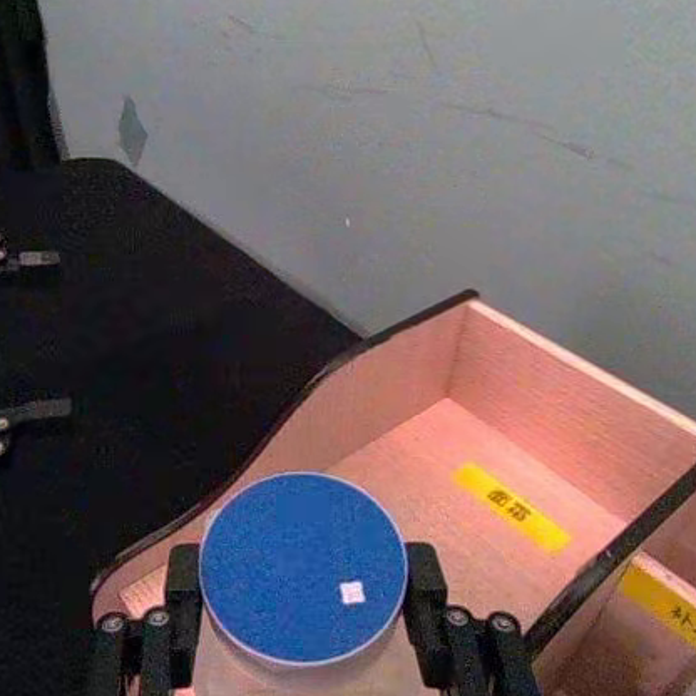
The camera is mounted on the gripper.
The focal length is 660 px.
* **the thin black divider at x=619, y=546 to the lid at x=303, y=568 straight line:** 0.10m.
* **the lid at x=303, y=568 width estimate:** 0.04m.
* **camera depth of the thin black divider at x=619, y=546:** 0.19m.
